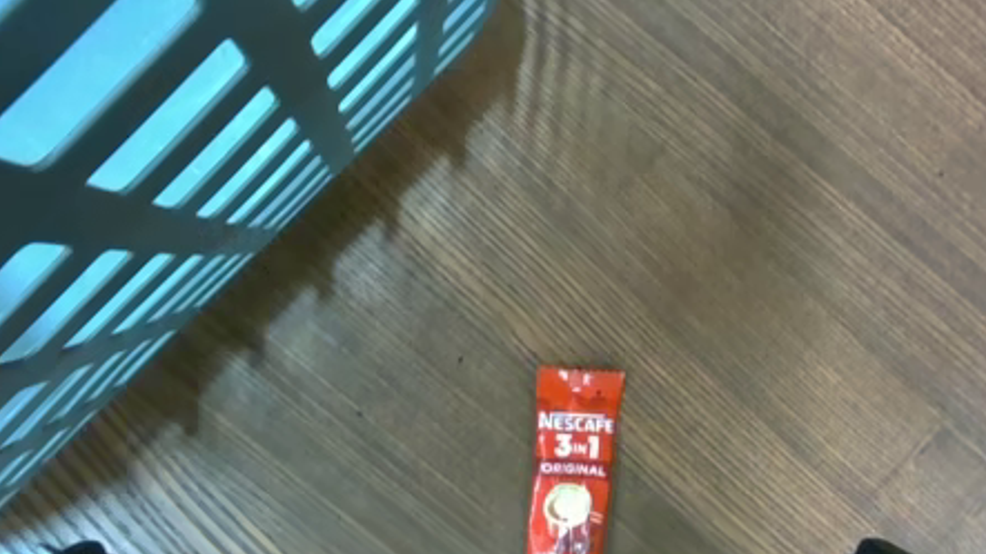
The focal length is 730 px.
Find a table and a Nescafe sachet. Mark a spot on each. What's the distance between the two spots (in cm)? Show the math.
Table: at (840, 190), depth ≈ 29.6 cm
Nescafe sachet: at (575, 537), depth ≈ 28.0 cm
Difference in the image plane ≈ 17.7 cm
Depth difference = 29.6 - 28.0 = 1.6 cm
Total distance = √(difference in the image plane² + depth difference²) = √(17.7² + 1.6²) = 17.8 cm
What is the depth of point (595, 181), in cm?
29.1
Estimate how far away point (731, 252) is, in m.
0.294
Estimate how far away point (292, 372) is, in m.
0.286
